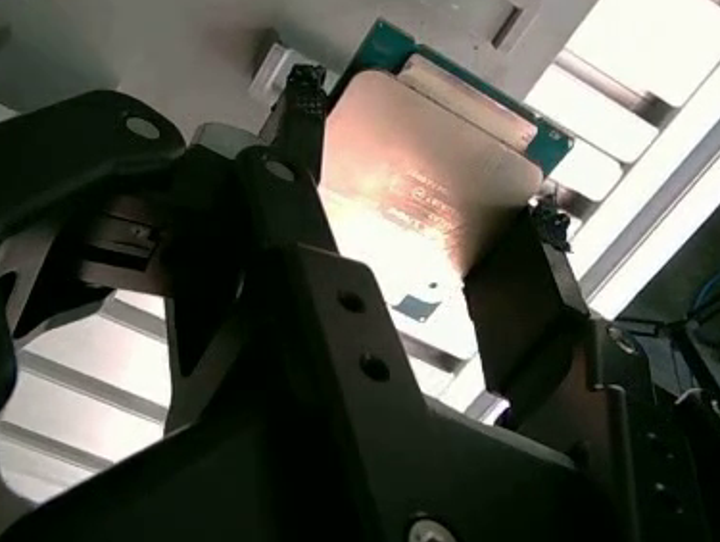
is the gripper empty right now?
no, it's holding a chip between its fingers.
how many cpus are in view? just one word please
one
Depth to the cpu at (427, 172), please.
14.4 cm
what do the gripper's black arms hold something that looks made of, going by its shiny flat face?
shiny metal
